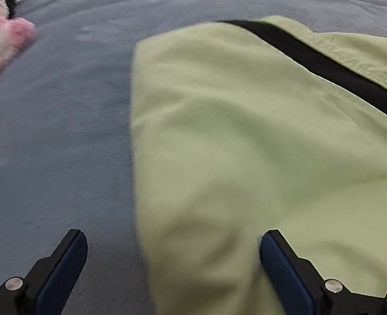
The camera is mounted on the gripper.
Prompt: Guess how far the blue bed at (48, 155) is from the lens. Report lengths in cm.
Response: 19.0 cm.

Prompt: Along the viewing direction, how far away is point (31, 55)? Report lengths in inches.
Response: 11.7 in.

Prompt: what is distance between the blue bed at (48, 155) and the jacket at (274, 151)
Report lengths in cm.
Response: 17.7 cm.

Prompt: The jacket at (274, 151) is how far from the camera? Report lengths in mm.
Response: 120 mm.

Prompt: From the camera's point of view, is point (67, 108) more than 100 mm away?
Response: Yes.

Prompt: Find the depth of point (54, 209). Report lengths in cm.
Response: 16.1 cm.

